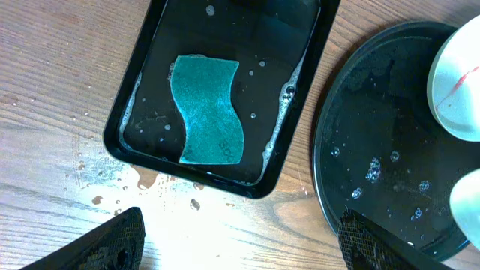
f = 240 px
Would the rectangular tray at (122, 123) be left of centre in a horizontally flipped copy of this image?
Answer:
no
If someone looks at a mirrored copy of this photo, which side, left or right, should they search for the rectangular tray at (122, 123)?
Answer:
right
